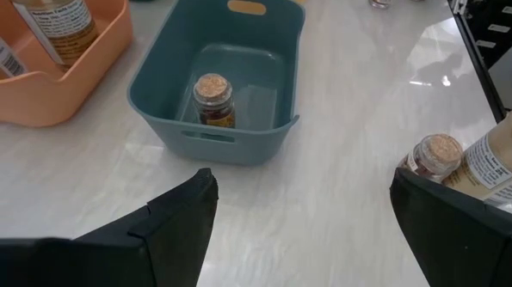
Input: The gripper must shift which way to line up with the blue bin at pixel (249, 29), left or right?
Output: Left
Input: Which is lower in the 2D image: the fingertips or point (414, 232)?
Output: Point (414, 232)
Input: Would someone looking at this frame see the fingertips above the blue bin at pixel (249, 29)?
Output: No
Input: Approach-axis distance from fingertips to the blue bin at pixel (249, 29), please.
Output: 287 mm
